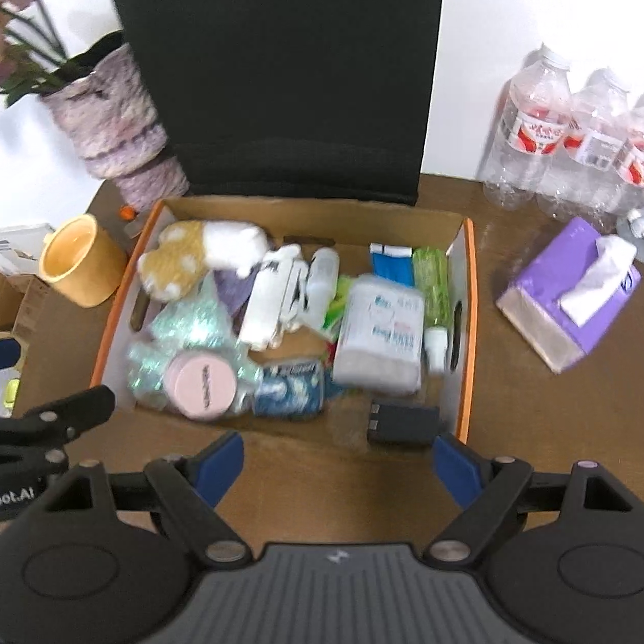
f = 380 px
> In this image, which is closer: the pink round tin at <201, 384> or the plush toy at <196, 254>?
the pink round tin
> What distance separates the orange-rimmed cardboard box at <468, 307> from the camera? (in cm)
roughly 30.1 centimeters
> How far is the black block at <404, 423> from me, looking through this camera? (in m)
roughly 0.279 meters
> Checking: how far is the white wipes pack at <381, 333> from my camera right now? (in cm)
roughly 28.4 centimeters
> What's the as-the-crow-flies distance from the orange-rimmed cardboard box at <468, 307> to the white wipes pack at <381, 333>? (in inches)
roughly 3.2 inches
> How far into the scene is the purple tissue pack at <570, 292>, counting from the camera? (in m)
roughly 0.283 meters
